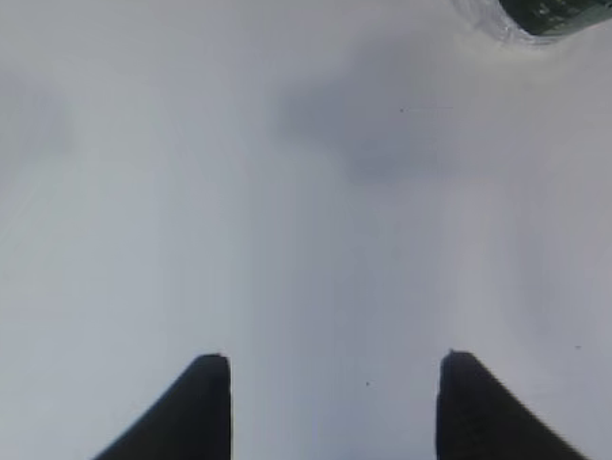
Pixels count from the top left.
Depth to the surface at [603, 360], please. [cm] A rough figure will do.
32
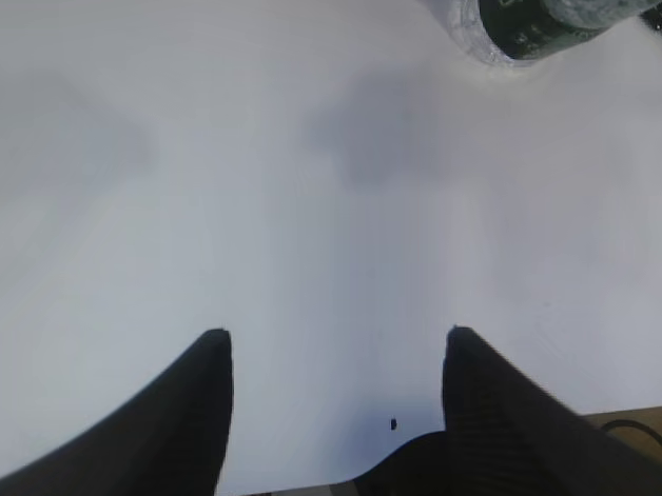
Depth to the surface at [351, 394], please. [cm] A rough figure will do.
29
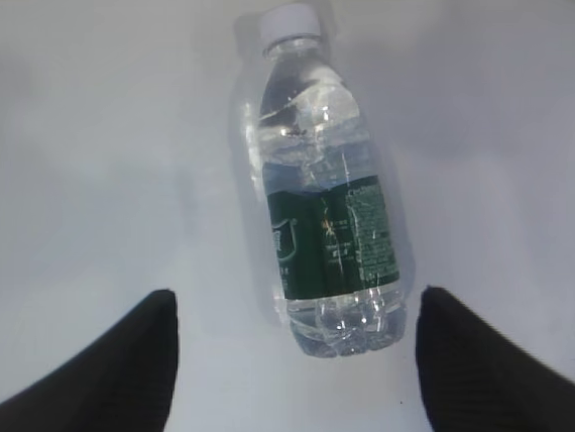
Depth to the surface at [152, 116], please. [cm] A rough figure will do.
30
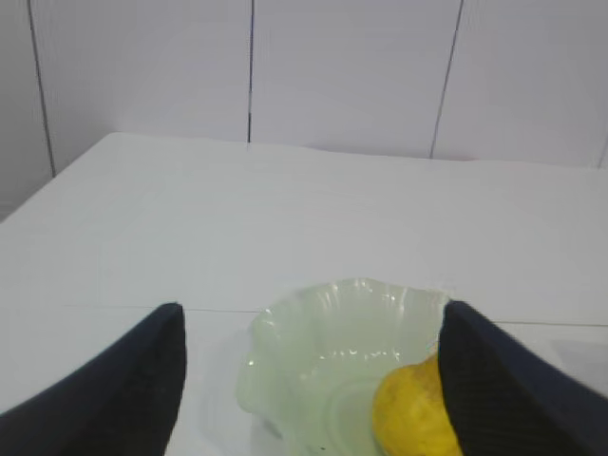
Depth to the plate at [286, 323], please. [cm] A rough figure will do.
36
